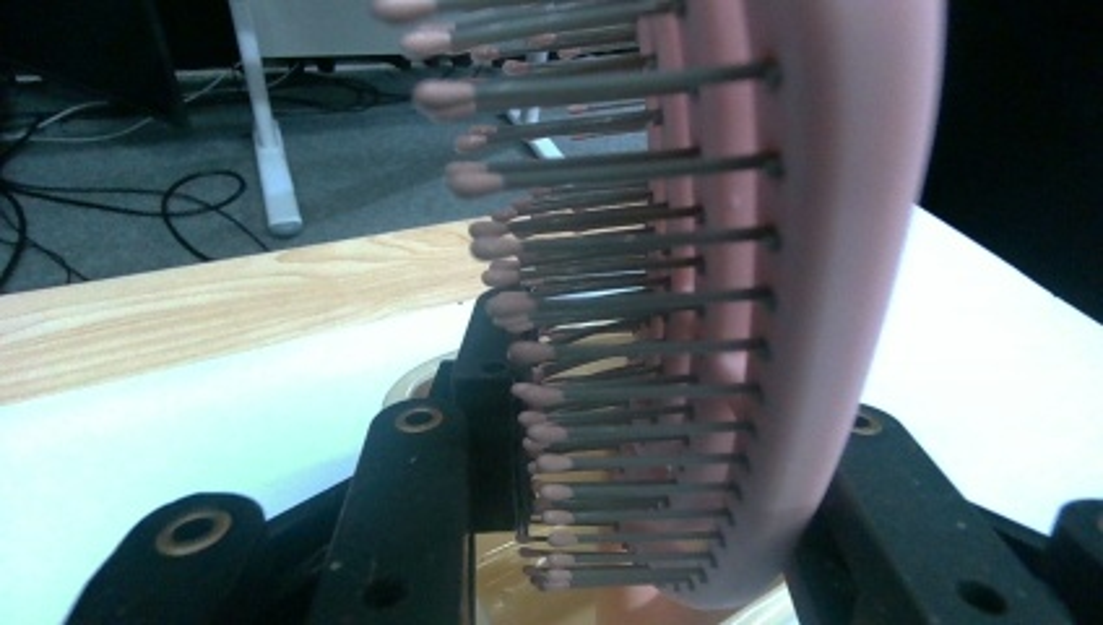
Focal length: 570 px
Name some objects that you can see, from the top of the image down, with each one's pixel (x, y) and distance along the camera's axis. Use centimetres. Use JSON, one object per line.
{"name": "black cable", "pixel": [32, 191], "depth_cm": 126.7}
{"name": "white metal stand leg", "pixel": [282, 212], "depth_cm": 128.4}
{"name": "black cable", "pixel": [22, 222], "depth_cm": 119.6}

